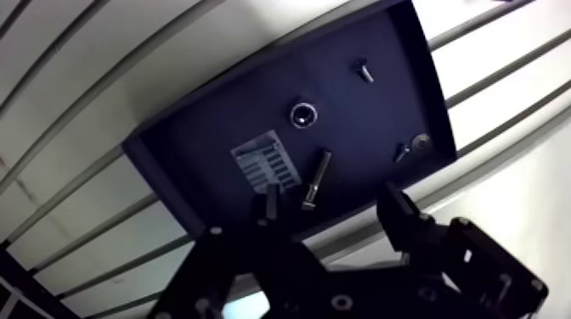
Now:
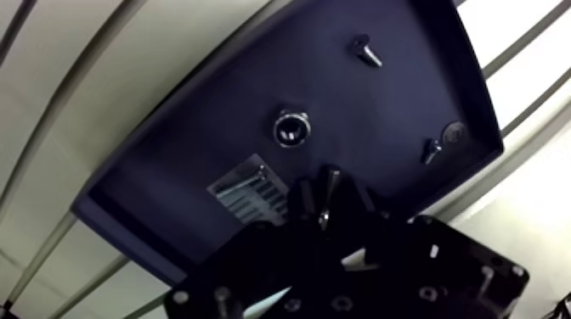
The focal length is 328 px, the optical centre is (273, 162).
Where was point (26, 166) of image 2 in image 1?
[79, 110]
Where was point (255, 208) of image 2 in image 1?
[263, 173]
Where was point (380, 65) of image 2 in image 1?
[372, 82]
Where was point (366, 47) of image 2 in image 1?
[364, 66]
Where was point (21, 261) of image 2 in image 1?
[40, 197]
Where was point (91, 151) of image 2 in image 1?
[144, 106]
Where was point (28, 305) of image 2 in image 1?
[29, 244]
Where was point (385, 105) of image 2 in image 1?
[371, 111]
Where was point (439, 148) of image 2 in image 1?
[407, 150]
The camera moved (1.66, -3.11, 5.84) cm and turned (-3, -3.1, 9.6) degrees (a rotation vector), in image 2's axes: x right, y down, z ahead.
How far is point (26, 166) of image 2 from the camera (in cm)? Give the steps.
Same point in image 1: (79, 110)
Lens distortion: too large to triangulate
Estimated depth ≈ 17.2 cm
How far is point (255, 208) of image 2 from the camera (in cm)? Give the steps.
Same point in image 1: (263, 173)
Lens distortion: small
Without the rotation = (263, 173) rotated by (3, 3.1, -9.6) degrees = (281, 156)
Shift in y = 156 - 208 = -52 px
Pixels from centre = 156 - 162 = -6 px
Depth = (focal length · move down - pixels from centre · move ahead) / shift = (328 · (-3.11) - (-6) · 5.84) / (-52) = (-1020.08 - (-35.04)) / (-52) = -985.04 / (-52) = 18.9 cm
